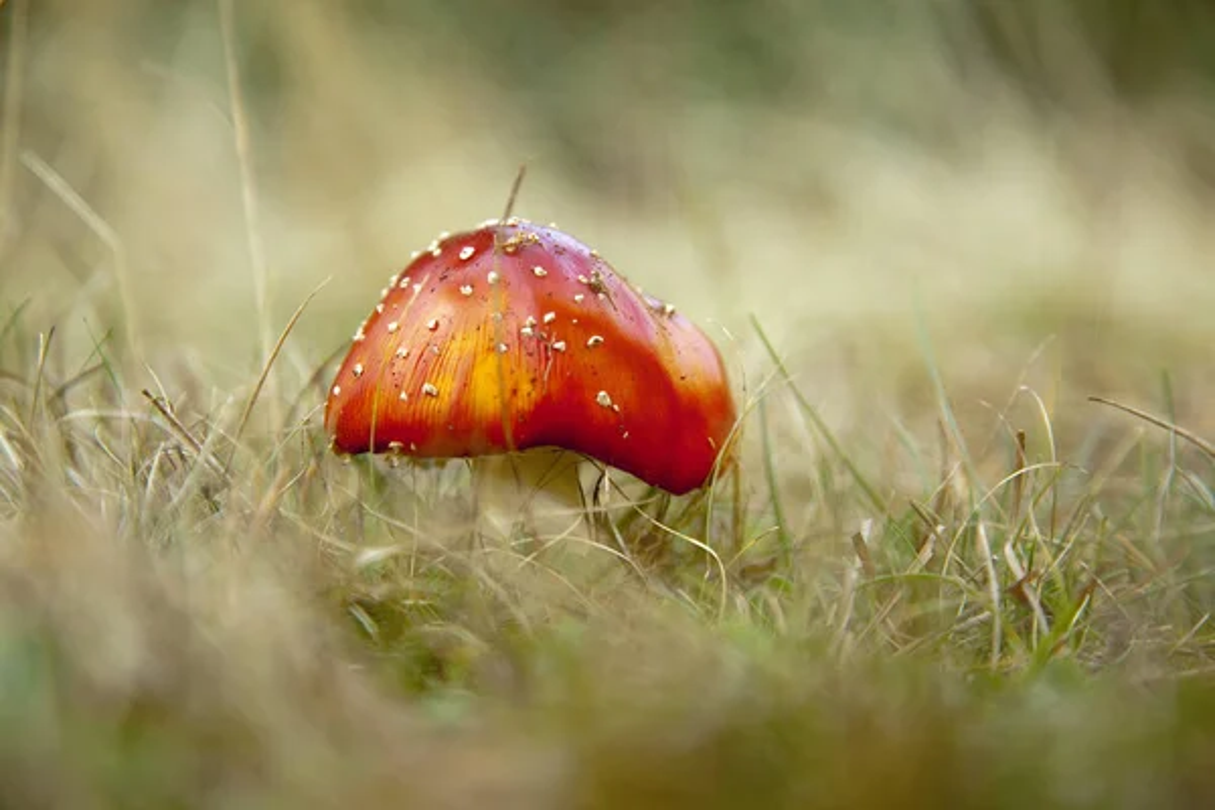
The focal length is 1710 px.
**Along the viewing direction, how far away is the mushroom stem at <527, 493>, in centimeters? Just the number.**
36.8

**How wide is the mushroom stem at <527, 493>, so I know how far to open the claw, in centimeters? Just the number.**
2.3

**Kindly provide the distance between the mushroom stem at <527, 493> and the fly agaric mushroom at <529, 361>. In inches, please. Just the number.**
1.9

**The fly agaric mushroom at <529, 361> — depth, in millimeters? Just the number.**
328

